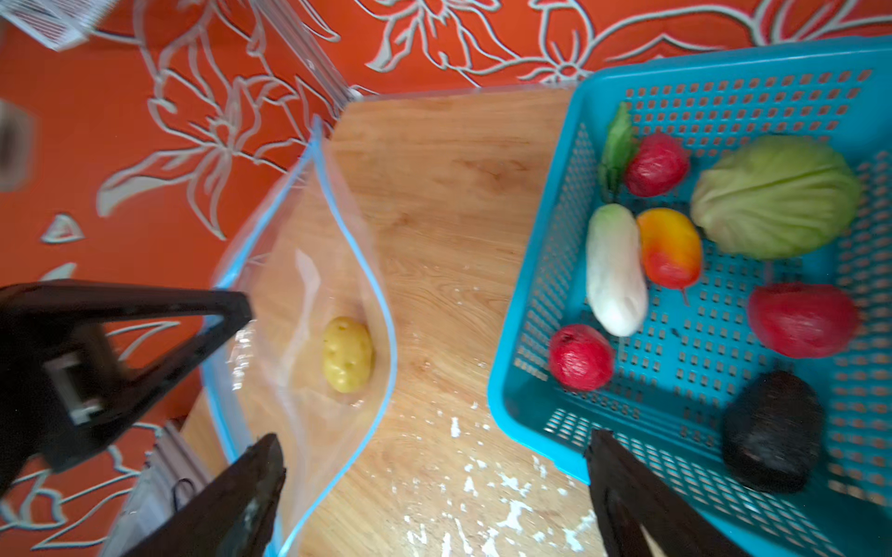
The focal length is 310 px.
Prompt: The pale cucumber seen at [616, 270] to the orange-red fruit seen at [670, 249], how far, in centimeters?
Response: Approximately 4.9 cm

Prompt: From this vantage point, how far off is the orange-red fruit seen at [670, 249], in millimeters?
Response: Approximately 295 mm

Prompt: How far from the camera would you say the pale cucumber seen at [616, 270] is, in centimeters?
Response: Approximately 30.6 cm

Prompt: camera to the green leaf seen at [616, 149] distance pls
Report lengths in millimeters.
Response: Approximately 331 mm

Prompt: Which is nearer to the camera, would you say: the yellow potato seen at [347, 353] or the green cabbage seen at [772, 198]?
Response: The green cabbage

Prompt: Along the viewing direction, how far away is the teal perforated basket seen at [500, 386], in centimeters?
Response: Approximately 26.1 cm

